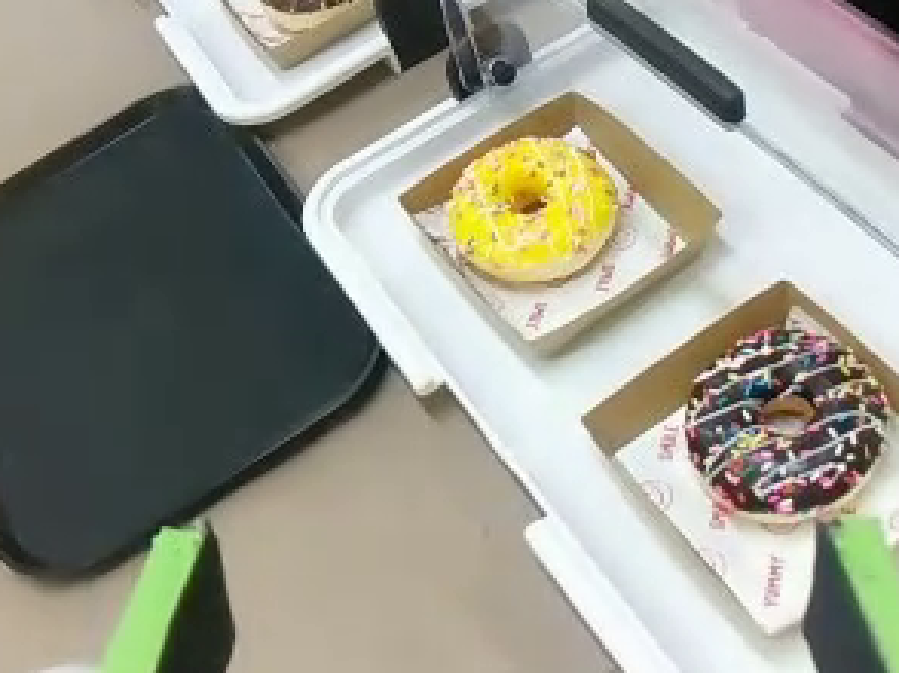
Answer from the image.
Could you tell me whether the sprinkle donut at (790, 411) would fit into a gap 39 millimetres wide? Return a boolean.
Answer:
false
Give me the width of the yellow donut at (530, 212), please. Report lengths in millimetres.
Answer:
94 millimetres
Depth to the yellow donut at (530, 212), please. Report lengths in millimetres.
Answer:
614 millimetres
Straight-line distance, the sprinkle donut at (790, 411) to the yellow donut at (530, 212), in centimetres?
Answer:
19.7 centimetres
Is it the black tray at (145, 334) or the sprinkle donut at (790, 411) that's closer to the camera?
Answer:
the sprinkle donut
